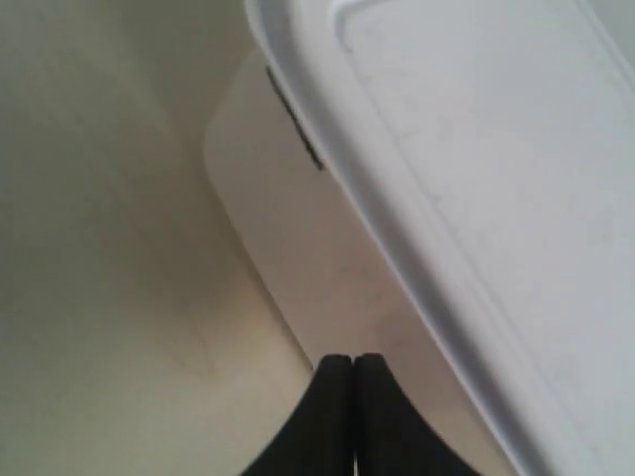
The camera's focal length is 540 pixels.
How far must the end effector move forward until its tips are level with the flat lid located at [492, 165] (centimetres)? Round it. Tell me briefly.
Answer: About 2 cm.
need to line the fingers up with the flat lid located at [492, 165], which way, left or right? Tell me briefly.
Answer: Right for the flat lid located at [492, 165].
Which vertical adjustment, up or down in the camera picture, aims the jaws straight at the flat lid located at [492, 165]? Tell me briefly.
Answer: Head up to aim at the flat lid located at [492, 165].
